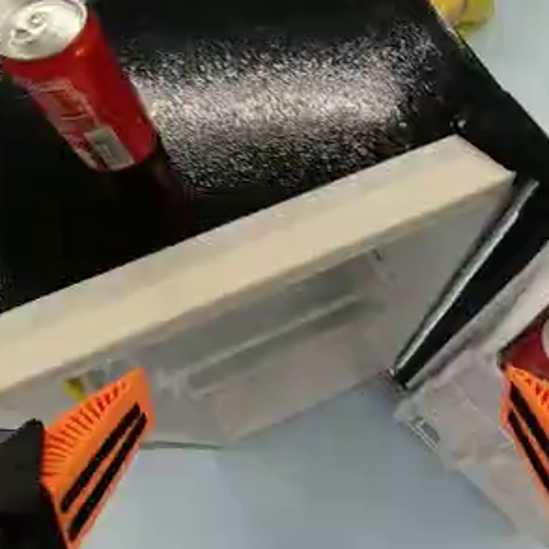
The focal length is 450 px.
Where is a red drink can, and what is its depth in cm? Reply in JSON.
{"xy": [49, 43], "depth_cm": 23.8}
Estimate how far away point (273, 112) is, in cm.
34.9
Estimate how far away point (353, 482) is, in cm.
96.0
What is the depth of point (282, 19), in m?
0.384
